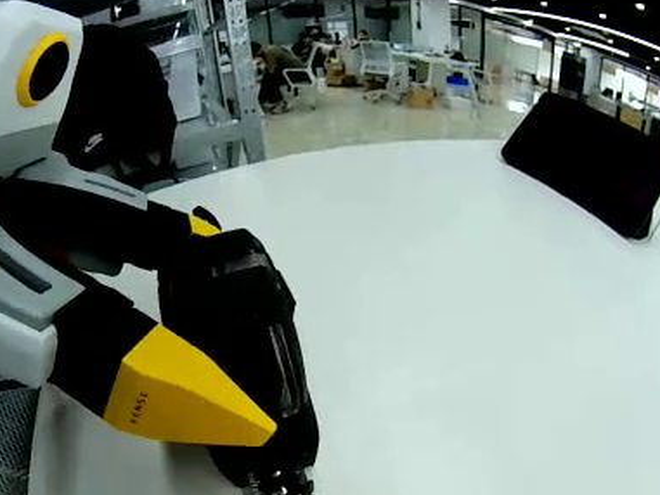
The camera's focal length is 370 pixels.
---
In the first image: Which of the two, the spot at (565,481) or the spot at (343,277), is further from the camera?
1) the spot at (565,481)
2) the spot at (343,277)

2) the spot at (343,277)

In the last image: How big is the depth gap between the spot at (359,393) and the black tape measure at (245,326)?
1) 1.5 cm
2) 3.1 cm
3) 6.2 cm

3) 6.2 cm

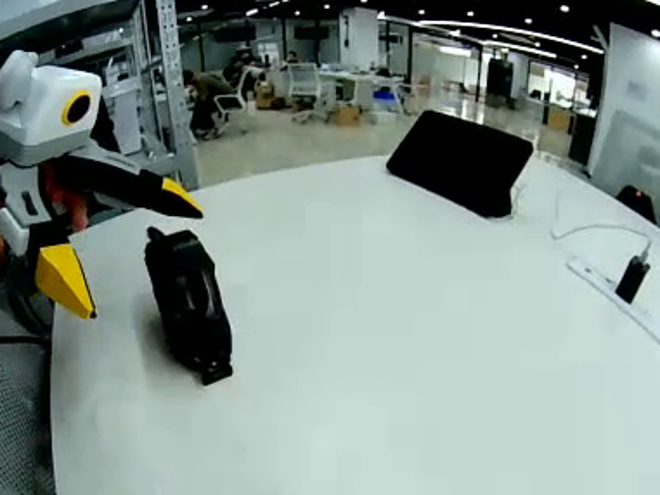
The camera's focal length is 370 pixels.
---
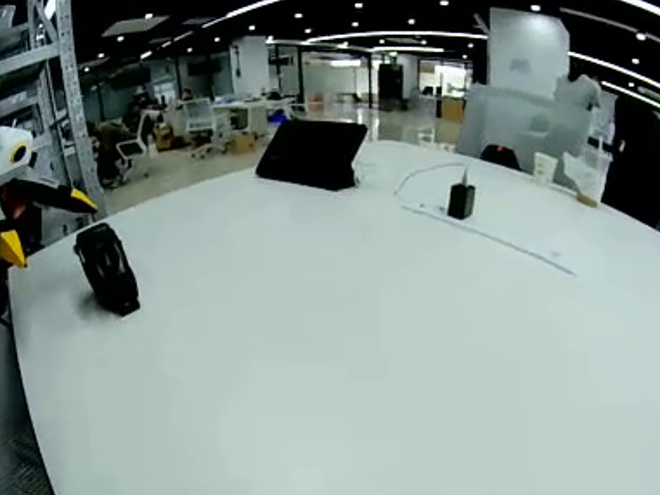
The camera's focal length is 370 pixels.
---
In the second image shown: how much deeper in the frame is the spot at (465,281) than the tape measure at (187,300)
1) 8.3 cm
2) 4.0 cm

1) 8.3 cm

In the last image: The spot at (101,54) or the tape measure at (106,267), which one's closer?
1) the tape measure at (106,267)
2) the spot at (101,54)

1) the tape measure at (106,267)

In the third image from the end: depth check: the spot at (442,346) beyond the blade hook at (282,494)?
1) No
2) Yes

2) Yes

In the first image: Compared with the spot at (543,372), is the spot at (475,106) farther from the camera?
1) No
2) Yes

2) Yes

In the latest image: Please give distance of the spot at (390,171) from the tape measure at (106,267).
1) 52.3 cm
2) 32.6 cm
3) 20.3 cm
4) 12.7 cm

1) 52.3 cm

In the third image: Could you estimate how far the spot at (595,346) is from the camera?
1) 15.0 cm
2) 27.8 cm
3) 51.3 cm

2) 27.8 cm

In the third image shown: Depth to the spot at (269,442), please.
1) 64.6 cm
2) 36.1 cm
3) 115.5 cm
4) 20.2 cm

4) 20.2 cm

